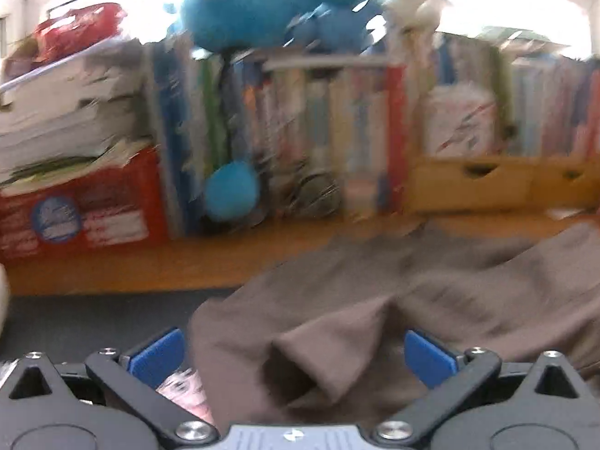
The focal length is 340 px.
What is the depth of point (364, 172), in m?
0.51
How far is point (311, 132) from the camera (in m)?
0.49
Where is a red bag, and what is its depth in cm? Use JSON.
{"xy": [61, 36], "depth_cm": 31.8}
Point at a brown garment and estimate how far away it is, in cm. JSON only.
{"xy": [565, 287], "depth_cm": 24.0}
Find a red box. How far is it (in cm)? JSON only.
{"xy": [107, 206], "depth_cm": 43.0}
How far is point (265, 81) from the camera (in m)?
0.44
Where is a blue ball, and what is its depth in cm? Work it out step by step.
Position in the image: (232, 187)
Opposite edges: (203, 198), (258, 184)
Apparent size = √((258 - 203)² + (198 - 184)²) = 57 px
Real size ≈ 7.6 cm
Depth = focal length × real size / apparent size = 340 × 7.6 / 57 = 45.3 cm
